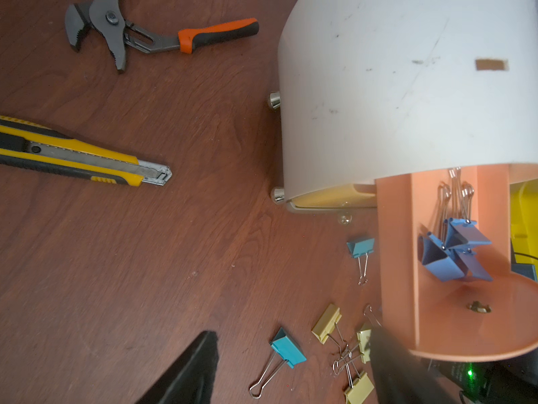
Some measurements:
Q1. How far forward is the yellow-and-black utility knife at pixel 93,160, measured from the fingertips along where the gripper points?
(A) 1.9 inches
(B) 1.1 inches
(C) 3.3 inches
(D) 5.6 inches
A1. D

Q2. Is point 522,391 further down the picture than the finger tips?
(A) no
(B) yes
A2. B

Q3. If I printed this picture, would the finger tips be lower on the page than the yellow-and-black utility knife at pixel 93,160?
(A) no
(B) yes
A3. B

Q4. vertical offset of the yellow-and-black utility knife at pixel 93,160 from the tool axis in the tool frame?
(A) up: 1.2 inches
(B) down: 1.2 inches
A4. A

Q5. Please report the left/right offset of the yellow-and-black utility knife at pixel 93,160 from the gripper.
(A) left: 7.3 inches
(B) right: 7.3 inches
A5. A

